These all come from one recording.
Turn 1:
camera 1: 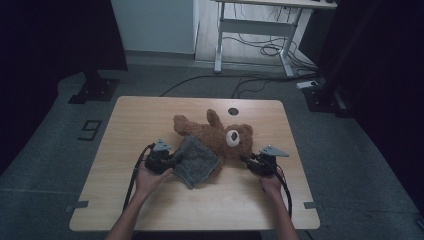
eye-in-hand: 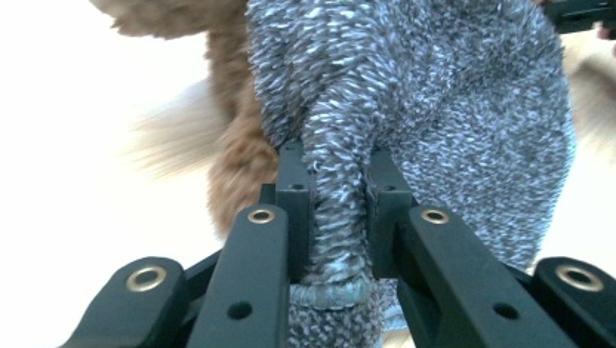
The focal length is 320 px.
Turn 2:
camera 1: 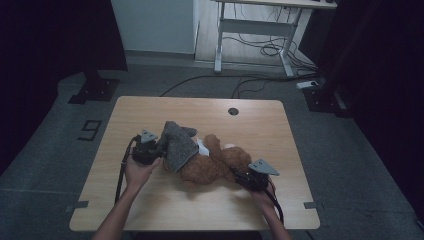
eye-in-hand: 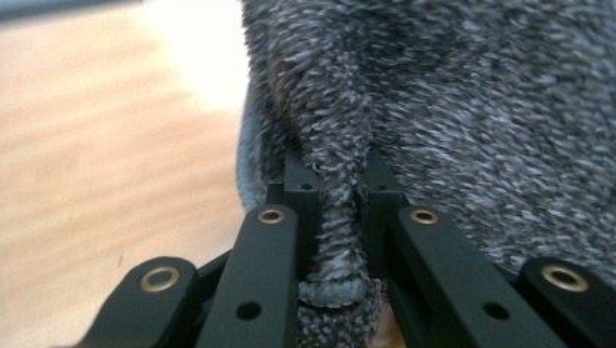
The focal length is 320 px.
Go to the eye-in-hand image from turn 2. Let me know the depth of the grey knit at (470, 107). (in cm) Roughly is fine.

13 centimetres

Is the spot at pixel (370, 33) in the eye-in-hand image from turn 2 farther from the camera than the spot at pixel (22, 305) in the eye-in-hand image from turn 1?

No

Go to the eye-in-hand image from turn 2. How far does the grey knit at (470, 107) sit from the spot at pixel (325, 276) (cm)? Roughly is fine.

9 centimetres

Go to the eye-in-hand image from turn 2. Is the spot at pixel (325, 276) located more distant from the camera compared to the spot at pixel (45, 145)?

No

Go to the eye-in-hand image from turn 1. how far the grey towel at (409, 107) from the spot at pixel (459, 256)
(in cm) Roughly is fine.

7 centimetres

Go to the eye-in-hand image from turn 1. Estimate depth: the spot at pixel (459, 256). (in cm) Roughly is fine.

6 centimetres

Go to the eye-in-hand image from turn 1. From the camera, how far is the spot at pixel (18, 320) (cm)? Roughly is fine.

13 centimetres

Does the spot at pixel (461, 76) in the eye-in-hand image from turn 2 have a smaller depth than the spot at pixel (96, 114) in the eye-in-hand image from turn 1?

Yes

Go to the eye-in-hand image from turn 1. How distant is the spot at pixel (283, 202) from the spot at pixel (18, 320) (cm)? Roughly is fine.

14 centimetres

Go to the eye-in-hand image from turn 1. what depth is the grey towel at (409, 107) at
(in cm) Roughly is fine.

11 centimetres

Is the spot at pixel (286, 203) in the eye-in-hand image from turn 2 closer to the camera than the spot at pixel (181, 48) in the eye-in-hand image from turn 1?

Yes

